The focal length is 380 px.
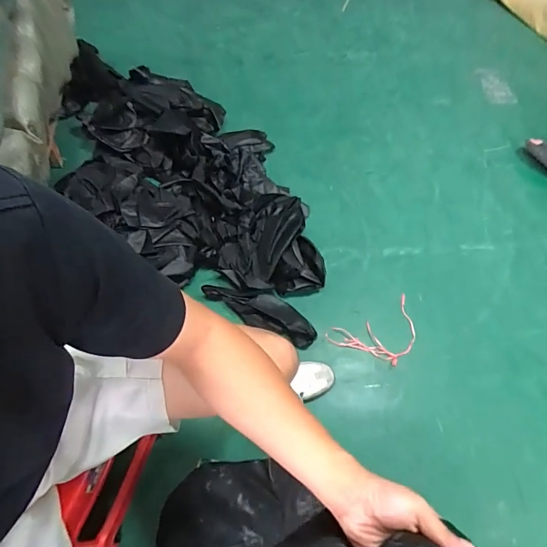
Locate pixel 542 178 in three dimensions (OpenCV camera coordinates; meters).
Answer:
(1.010, -0.357, 1.438)

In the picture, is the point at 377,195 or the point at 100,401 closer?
the point at 100,401

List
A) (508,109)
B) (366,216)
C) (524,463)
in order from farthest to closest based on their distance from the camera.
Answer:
1. (508,109)
2. (366,216)
3. (524,463)

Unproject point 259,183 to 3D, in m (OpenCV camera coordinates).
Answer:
(-0.047, -0.290, 1.237)

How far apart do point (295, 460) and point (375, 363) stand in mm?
676

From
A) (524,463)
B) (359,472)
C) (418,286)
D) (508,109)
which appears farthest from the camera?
(508,109)

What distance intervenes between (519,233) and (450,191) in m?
0.270

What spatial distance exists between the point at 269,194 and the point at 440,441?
0.826 meters

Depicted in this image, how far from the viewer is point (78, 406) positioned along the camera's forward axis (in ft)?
1.704

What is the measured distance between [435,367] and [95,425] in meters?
0.874

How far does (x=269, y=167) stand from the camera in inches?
54.23

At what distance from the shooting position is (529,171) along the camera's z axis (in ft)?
4.762

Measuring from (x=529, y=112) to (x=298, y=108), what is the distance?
102.3 centimetres

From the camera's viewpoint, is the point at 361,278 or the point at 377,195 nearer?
the point at 361,278

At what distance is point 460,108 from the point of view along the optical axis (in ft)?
5.199

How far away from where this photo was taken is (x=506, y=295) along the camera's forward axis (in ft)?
3.959

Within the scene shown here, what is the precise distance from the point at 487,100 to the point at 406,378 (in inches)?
50.95

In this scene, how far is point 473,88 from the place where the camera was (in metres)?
1.659

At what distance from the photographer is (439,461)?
0.934 metres

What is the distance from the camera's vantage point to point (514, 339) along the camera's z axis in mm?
1138

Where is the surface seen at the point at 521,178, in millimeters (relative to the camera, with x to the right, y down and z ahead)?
(935, -357, 1444)

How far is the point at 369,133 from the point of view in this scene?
1484mm
